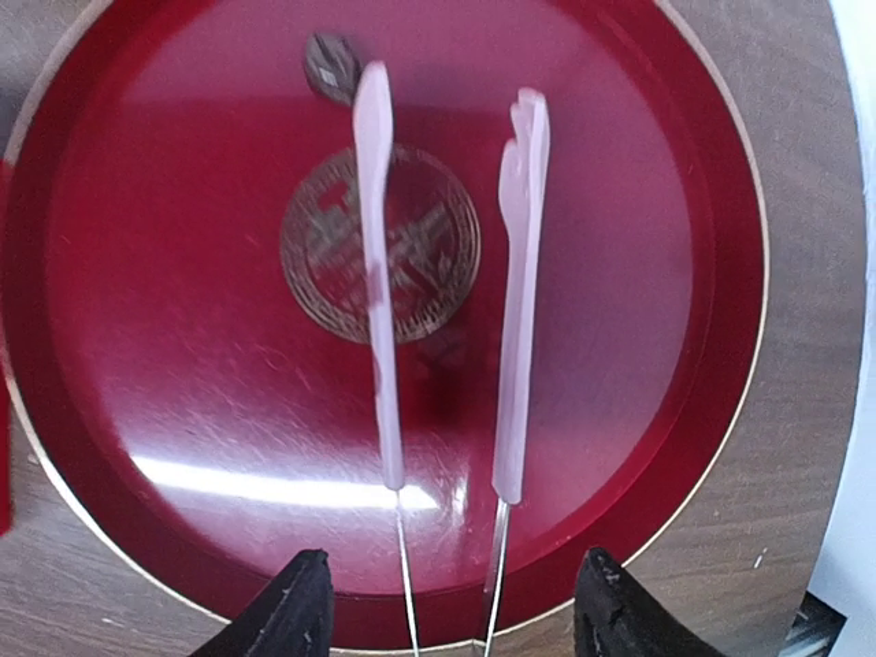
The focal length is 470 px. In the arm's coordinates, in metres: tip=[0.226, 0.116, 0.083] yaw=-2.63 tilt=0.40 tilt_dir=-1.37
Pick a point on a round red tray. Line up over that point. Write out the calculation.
Round red tray: pixel (189, 362)
Spot straight below the gripper: (425, 468)
Offset right in the picture ≈ -0.086 m
Offset up in the picture ≈ 0.041 m
Picture right, in the arm's axes = (cos(yaw), sin(yaw)) = (cos(-2.63), sin(-2.63)) = (-0.872, -0.490)
Picture up, in the arm's axes = (-sin(yaw), cos(yaw)) = (0.490, -0.872)
Move = offset right × picture right + offset up × picture up = -0.086 × (-0.872, -0.490) + 0.041 × (0.490, -0.872) = (0.095, 0.006) m
Target = tip + move = (0.226, 0.116) + (0.095, 0.006) = (0.321, 0.122) m
Length of the move = √(0.095² + 0.006²) = 0.095 m
Lined up already (within 0.02 m)? 0.095 ≥ 0.02, so no
